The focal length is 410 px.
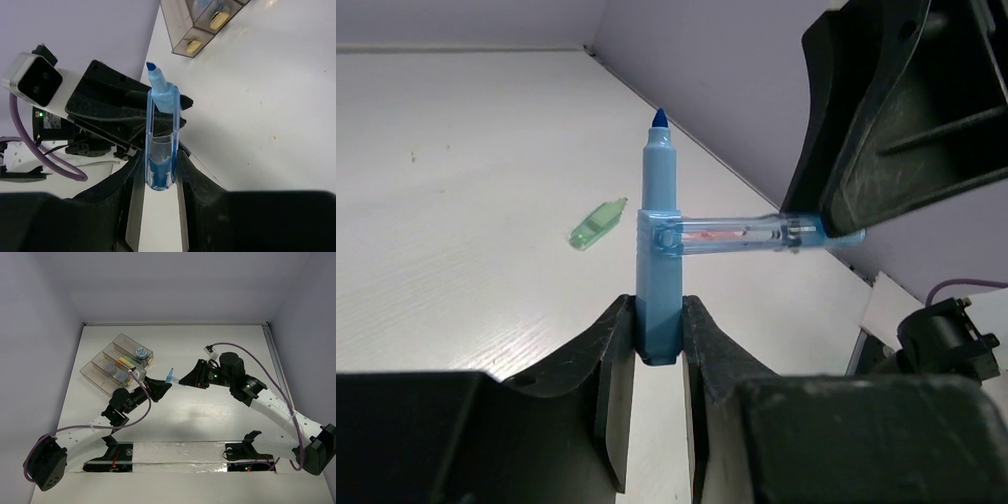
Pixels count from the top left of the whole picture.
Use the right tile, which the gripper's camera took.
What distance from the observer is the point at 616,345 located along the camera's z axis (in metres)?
0.097

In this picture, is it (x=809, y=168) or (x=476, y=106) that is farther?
(x=476, y=106)

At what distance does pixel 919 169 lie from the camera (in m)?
0.143

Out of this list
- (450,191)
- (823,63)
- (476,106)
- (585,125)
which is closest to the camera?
(823,63)

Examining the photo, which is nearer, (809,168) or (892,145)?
(892,145)

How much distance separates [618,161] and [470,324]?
335 mm

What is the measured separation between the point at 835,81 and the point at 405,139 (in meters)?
0.442

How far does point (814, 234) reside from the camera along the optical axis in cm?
14.5

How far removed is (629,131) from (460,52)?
270 mm

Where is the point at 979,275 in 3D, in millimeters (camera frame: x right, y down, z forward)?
(491, 29, 656)

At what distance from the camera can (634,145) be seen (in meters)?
0.642

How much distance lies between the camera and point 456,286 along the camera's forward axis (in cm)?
34.8

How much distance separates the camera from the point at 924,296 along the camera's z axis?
712mm

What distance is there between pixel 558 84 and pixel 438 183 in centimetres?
32.9

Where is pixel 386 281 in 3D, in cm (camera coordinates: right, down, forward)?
(-22.9, 1.9, 32.4)

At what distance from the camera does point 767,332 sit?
0.490m

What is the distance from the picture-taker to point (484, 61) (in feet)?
1.991

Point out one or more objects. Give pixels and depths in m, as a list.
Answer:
- blue pen [656, 264]: 0.124 m
